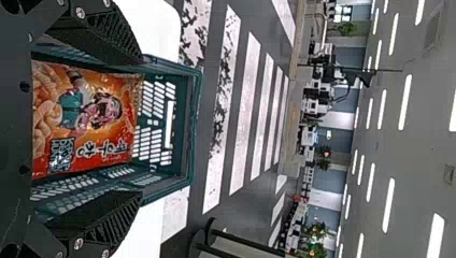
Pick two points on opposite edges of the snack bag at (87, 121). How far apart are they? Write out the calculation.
Actual size: about 15.2 cm
Endpoints: (87, 70), (87, 169)
Apparent size = 169 - 70 = 99 px
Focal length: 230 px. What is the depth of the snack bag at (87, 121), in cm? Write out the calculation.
Depth = focal length * actual size / apparent size = 230 * 15.2 / 99 = 35.3 cm
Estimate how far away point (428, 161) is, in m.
3.74
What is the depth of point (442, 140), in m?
3.41
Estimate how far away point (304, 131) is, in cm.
875.6
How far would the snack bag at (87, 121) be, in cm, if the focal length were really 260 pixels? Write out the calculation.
Depth = focal length * actual size / apparent size = 260 * 15.2 / 99 = 39.9 cm
